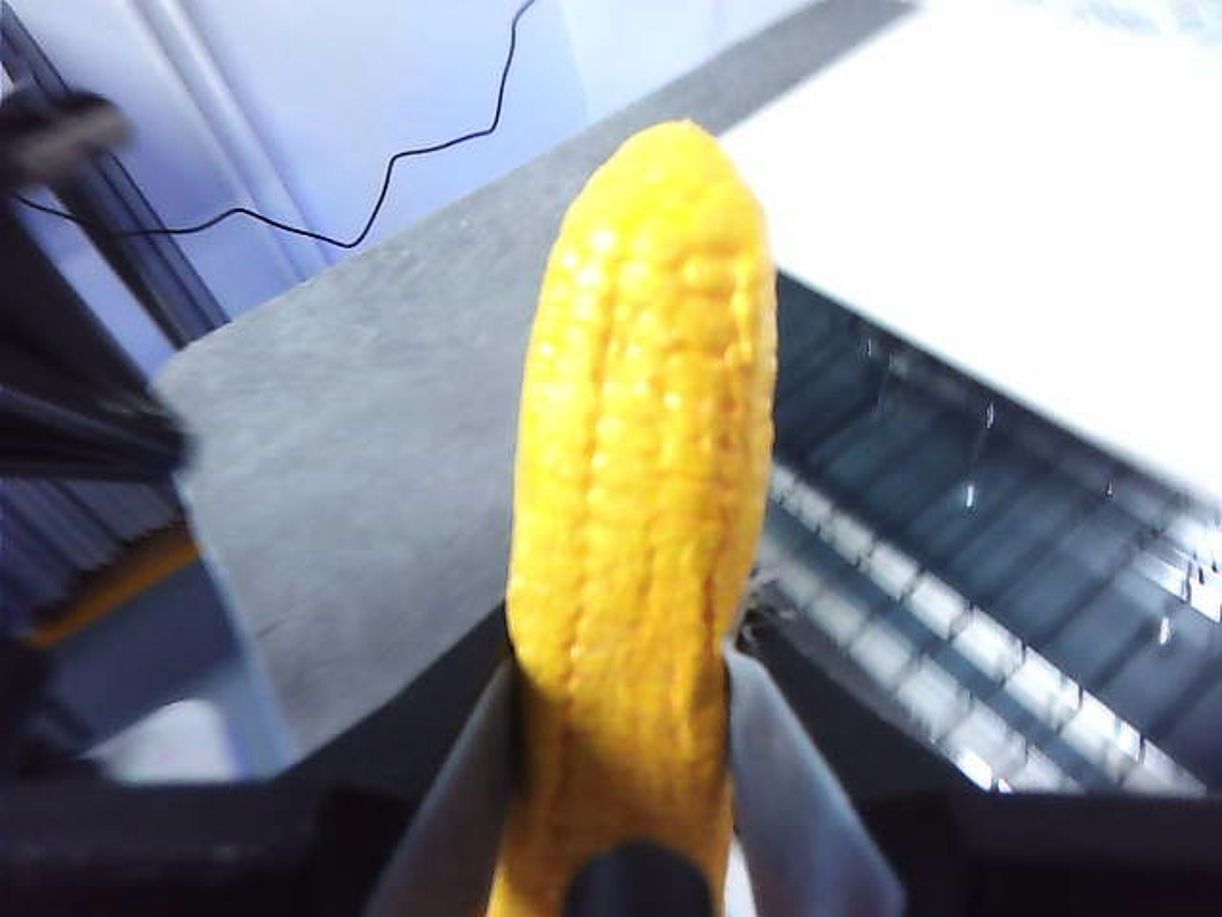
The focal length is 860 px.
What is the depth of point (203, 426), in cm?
64.7
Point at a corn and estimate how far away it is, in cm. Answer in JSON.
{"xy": [652, 362], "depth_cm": 10.1}
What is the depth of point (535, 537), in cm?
10.7
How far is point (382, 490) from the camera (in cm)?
56.2
